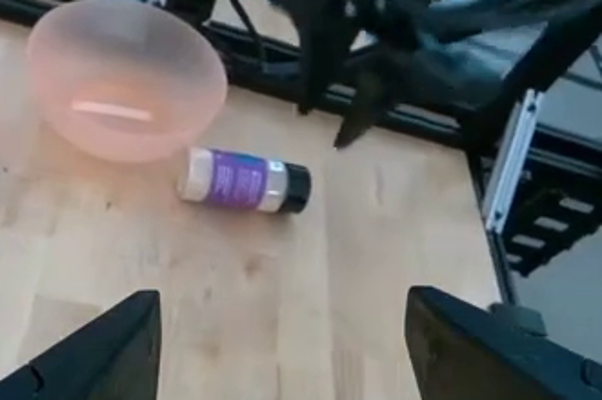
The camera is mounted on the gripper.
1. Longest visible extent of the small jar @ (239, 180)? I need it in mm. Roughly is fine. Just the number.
114
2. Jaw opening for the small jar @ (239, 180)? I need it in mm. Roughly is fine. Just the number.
45
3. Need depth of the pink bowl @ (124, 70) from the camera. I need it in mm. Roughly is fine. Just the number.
569
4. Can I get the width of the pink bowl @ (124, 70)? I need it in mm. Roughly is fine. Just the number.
171
